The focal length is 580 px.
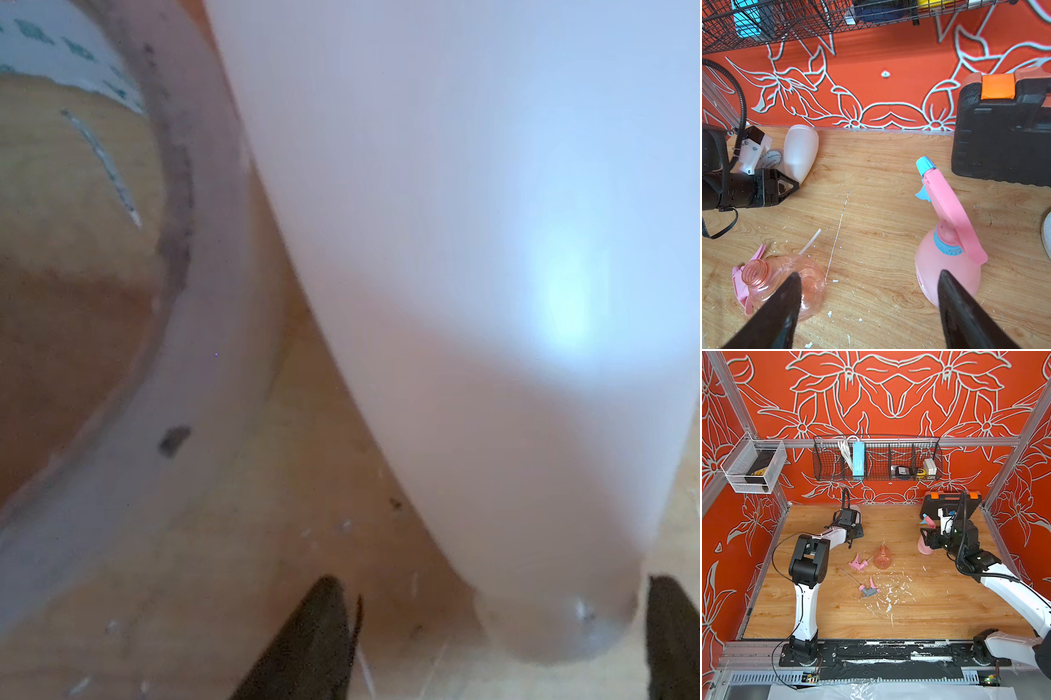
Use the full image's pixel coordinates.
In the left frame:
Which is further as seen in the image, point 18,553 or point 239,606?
point 239,606

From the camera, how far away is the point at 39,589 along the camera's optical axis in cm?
7.5

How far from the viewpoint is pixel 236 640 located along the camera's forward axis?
0.12 metres

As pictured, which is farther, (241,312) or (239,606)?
(239,606)

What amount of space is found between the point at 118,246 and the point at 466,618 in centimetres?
9.2

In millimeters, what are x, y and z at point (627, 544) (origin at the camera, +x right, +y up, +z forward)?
(36, -24, 73)

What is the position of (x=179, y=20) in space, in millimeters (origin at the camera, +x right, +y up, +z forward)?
(-21, 40, 79)

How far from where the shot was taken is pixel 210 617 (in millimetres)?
116

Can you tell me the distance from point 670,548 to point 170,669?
9.5 cm

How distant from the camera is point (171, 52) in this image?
78 mm

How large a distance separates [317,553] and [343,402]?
0.03 metres

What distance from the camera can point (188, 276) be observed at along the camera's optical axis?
7.6 cm

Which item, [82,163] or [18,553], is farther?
[82,163]

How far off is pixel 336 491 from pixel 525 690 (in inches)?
2.00

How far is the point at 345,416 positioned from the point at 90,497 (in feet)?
0.17

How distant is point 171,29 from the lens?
0.08 m

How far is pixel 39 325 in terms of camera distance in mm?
119

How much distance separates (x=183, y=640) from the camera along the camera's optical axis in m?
0.12

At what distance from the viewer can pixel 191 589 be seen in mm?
116

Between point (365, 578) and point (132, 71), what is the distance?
0.09 m

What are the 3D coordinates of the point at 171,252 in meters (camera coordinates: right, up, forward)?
(-0.020, 0.011, 0.076)
